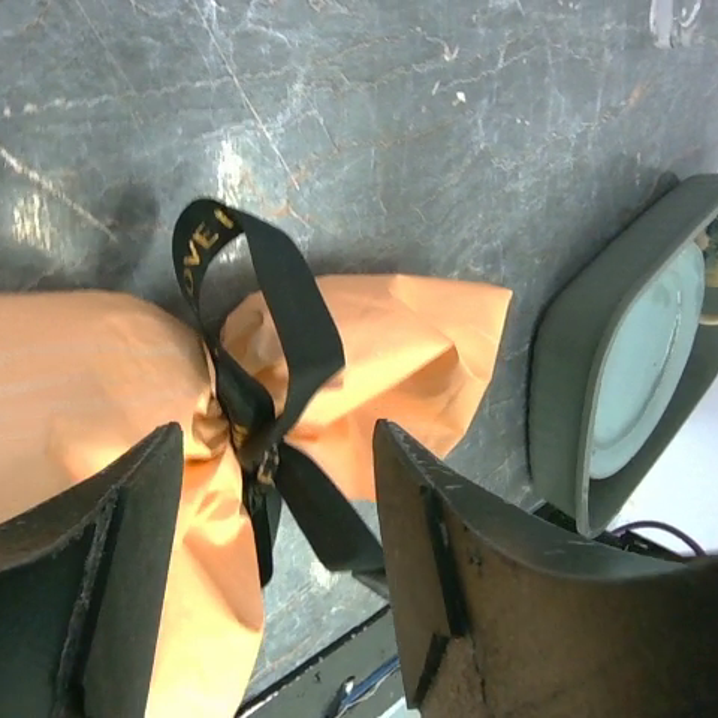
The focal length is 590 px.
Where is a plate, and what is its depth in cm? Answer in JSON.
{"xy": [649, 350], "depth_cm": 54.8}
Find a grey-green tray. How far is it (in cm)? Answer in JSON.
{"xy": [582, 317], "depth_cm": 42.2}
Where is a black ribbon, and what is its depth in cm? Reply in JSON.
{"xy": [280, 474], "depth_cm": 22.9}
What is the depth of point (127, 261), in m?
0.22
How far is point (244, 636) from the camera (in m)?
0.20
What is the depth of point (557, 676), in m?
0.06
